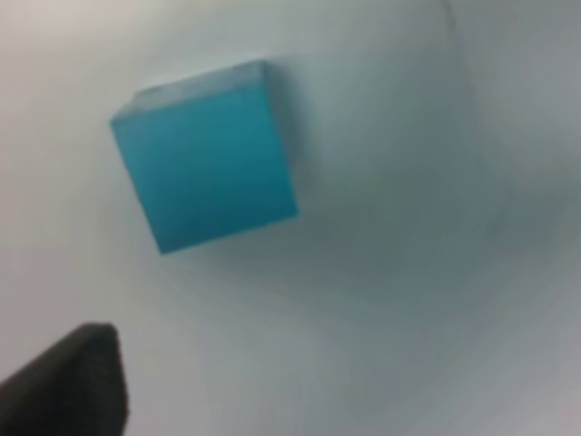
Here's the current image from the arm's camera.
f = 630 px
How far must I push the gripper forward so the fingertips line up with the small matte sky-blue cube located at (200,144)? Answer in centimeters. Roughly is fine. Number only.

6

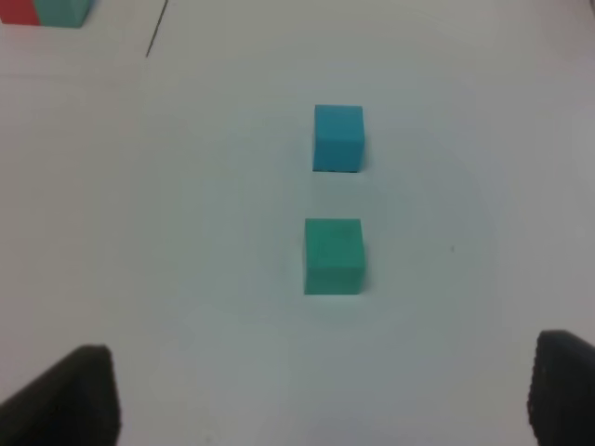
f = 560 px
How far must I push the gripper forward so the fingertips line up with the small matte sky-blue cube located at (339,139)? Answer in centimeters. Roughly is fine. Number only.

33

